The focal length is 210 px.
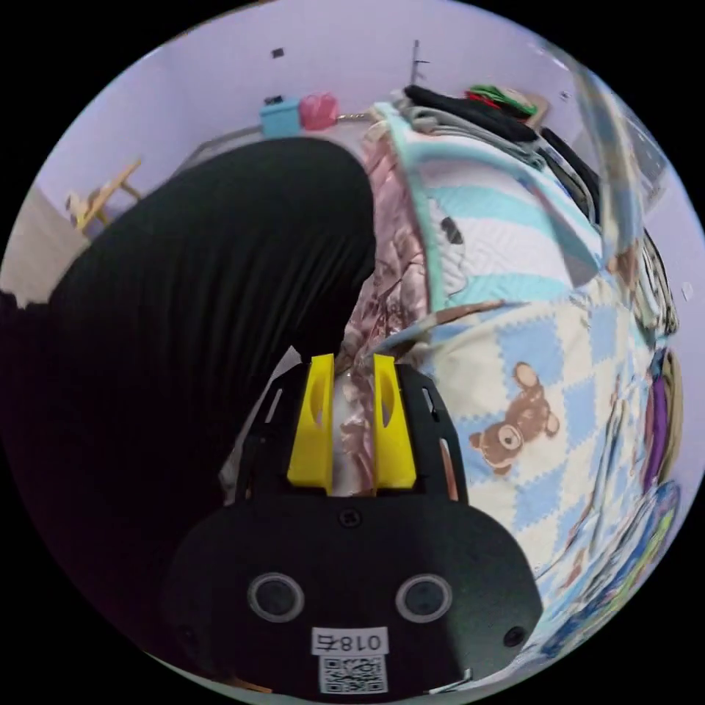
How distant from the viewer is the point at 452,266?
0.183 meters
